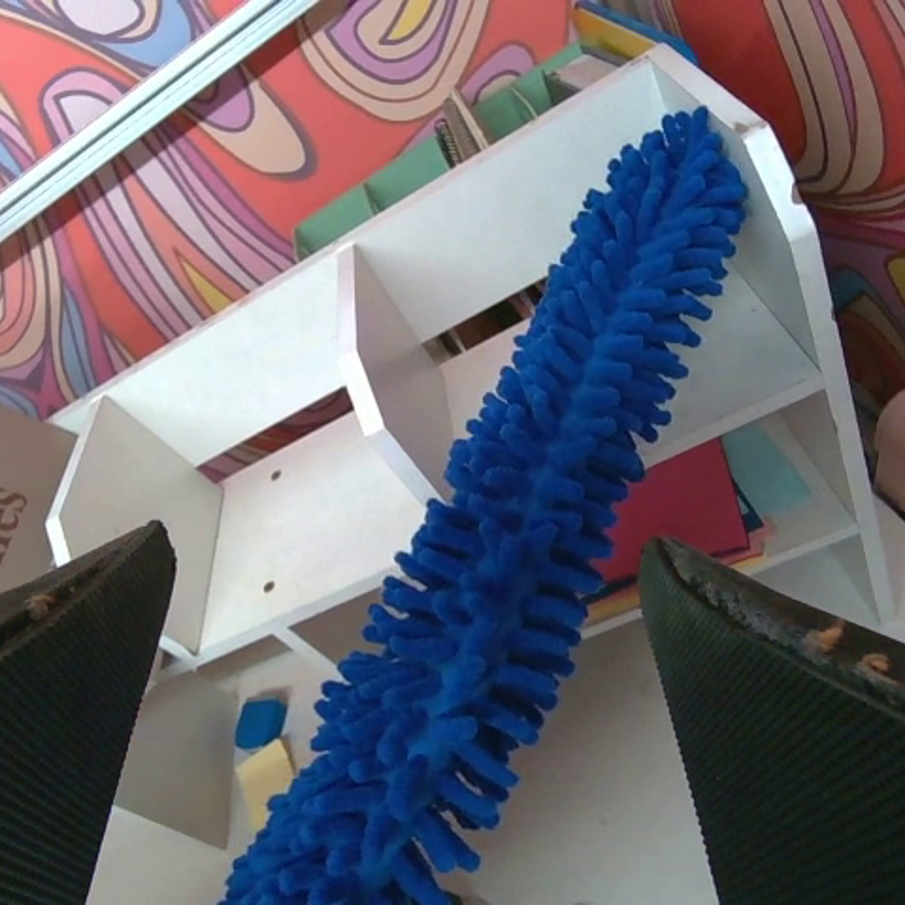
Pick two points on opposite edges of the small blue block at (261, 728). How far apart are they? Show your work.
True size ≈ 4.3 cm
Endpoints: (261, 700), (261, 747)
Size in pixels = 747 - 700 = 47 px
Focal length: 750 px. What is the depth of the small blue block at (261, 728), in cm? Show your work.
Distance from the camera = focal length * true size / size in pixels = 750 * 4.3 / 47 = 68.6 cm
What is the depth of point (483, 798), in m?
0.229
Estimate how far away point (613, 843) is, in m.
0.495
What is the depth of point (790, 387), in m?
0.344
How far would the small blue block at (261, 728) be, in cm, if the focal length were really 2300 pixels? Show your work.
Distance from the camera = focal length * true size / size in pixels = 2300 * 4.3 / 47 = 210.4 cm
